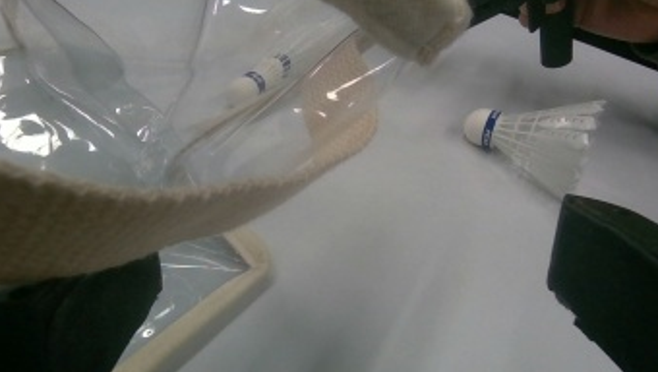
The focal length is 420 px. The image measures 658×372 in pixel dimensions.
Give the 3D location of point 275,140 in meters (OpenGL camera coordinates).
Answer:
(-0.033, 0.028, -0.259)

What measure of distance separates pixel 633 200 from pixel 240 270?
0.27 meters

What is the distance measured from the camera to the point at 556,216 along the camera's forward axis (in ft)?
0.85

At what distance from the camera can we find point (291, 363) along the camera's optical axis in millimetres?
155

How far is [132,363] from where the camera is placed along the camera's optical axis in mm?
135

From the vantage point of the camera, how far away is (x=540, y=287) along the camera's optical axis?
211mm

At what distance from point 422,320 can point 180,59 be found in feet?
0.83

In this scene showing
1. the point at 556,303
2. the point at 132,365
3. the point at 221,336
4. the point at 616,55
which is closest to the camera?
the point at 132,365

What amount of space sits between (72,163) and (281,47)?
20.5 cm

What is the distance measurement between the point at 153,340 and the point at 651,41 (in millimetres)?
384

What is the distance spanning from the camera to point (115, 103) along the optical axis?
0.26 m

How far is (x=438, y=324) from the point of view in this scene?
0.597ft

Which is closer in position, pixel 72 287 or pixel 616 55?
pixel 72 287

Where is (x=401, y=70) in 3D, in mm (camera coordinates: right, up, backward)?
(63, 101, -369)

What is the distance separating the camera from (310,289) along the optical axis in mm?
182

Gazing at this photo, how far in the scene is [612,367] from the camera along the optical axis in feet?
0.60

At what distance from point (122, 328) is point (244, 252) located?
0.11 m

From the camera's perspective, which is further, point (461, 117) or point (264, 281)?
point (461, 117)

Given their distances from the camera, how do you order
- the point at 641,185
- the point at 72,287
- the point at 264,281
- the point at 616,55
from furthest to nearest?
the point at 616,55 > the point at 641,185 > the point at 264,281 > the point at 72,287

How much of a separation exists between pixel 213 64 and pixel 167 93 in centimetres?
5.6

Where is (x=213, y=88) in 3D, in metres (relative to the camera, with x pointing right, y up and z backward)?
(-0.081, 0.069, -0.291)

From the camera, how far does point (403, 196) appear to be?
24.2 cm

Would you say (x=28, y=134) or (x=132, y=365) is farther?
(x=28, y=134)
